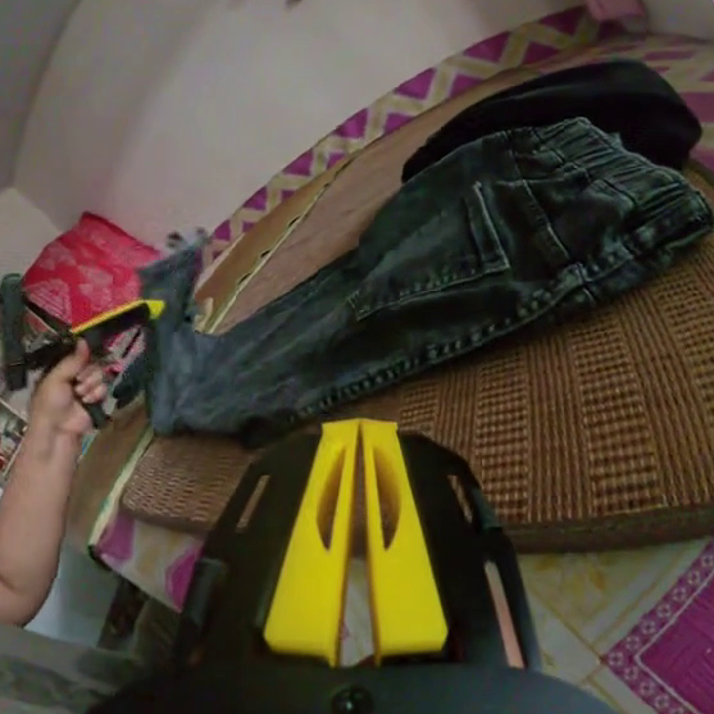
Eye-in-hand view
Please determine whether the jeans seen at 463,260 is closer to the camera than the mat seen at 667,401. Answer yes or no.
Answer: No
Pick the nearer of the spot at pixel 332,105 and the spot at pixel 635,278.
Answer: spot at pixel 635,278
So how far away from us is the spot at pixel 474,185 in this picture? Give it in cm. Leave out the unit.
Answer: 47.0
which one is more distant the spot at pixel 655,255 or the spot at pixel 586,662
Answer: spot at pixel 655,255
